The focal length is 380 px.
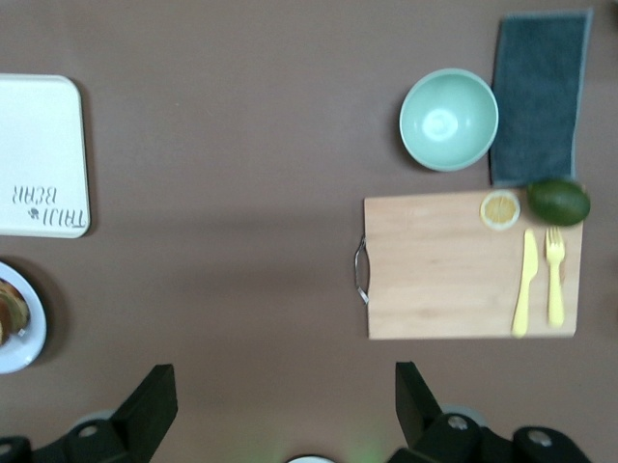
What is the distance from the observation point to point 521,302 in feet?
1.939

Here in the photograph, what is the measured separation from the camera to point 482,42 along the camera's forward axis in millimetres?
539

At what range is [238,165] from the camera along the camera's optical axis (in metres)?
0.603

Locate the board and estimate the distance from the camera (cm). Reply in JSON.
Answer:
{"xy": [453, 280], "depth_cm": 59.8}

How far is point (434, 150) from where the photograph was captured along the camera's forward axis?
0.556 metres

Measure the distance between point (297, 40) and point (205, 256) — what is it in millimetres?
375

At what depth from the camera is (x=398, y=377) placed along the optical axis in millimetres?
142

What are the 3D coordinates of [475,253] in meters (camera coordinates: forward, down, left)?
(0.587, 0.032, -0.259)

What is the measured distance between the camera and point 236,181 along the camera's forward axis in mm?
608

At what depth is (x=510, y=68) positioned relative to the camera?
53.7 cm

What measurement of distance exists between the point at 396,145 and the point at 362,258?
188 millimetres

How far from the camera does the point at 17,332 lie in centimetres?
65.3

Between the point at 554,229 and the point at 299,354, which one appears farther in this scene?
the point at 299,354

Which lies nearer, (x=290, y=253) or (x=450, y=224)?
(x=450, y=224)

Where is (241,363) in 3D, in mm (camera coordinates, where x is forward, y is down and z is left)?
(667, 233, 124)

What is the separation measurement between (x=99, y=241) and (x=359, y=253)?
451 mm

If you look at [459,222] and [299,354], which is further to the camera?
[299,354]

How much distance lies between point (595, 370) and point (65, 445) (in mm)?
760
